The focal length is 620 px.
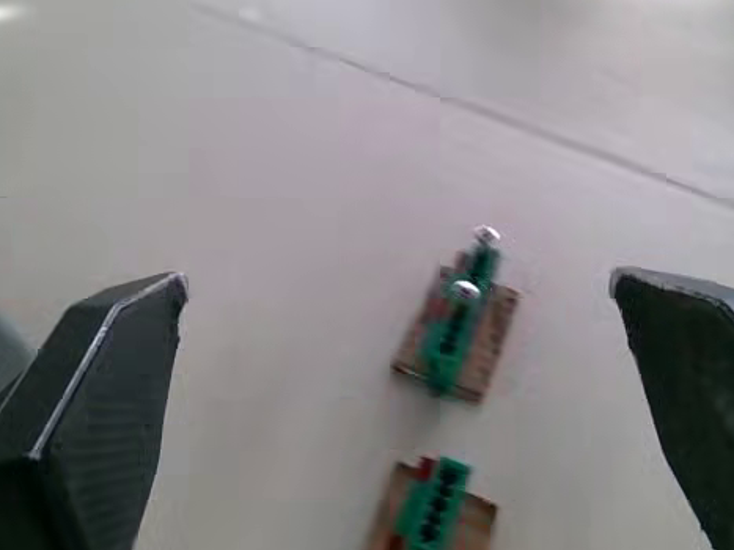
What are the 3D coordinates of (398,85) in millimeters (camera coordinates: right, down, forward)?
(13, -79, 257)

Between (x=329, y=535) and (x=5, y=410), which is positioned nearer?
(x=5, y=410)

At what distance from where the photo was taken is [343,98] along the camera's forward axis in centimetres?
25.3

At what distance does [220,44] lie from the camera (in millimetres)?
282

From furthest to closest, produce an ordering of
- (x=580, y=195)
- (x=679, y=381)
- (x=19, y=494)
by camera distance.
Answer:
(x=580, y=195)
(x=679, y=381)
(x=19, y=494)

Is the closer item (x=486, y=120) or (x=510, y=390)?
(x=510, y=390)

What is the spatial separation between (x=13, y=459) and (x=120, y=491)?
0.019m

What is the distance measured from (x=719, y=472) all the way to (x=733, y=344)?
1.6 cm

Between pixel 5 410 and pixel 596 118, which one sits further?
pixel 596 118

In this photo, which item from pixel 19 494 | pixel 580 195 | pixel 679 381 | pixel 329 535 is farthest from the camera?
pixel 580 195

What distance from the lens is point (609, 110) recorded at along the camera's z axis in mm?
241

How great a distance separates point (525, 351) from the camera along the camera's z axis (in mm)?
175

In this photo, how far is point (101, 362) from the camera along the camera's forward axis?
0.222 ft

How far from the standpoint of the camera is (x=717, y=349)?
0.075 m

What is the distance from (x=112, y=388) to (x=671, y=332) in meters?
0.074

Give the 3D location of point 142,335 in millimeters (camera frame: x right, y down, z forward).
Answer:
(-30, 8, 81)

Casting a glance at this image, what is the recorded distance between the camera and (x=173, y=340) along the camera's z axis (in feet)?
0.323

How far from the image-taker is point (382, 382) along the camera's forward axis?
0.172 meters

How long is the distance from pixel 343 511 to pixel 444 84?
0.178 metres

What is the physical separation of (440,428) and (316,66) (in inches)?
6.85

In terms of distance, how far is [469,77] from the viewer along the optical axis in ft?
0.851

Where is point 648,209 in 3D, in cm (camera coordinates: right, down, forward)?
(9.3, -2.2, 20.6)
